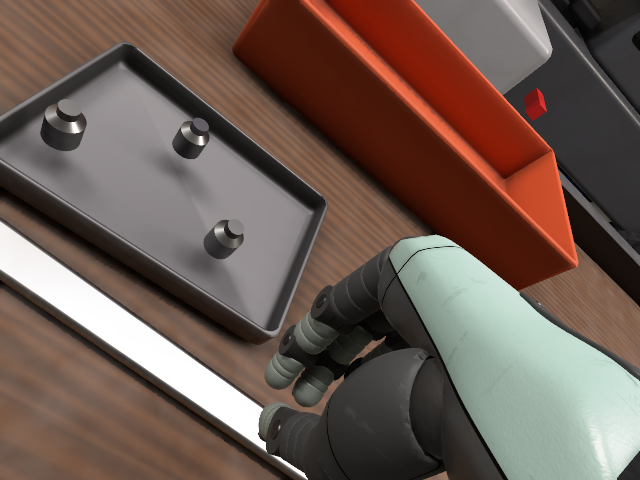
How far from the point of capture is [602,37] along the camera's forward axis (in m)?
2.47

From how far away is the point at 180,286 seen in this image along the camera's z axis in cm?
27.8

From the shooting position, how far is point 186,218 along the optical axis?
0.32 metres

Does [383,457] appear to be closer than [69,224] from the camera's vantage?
Yes

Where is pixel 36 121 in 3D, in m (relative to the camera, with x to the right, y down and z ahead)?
(-0.191, -0.080, 0.284)

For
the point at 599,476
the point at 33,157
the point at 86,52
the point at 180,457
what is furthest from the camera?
the point at 86,52

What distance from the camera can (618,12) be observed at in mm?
2499

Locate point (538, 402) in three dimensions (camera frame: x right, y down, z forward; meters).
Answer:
(0.037, 0.027, 0.071)

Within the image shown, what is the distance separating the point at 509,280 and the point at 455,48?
0.36m

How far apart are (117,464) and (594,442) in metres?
0.24

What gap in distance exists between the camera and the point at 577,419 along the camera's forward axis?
2.61 inches

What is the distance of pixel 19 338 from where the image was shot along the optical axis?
22.7cm

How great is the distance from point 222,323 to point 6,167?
0.522 feet

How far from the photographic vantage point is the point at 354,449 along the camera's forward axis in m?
0.10

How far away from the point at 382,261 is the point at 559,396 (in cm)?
8.2

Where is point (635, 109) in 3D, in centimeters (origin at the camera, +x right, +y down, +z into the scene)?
(193.9, -80.2, 259.2)

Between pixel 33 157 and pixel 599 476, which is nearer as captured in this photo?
pixel 599 476

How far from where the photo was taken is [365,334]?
186 millimetres

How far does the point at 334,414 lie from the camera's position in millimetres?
108

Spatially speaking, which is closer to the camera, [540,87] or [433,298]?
[433,298]

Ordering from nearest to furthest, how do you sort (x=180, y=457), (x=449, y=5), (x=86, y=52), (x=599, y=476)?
(x=599, y=476) < (x=180, y=457) < (x=86, y=52) < (x=449, y=5)

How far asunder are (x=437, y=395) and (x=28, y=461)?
0.715 ft

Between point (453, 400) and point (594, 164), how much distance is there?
10.904ft
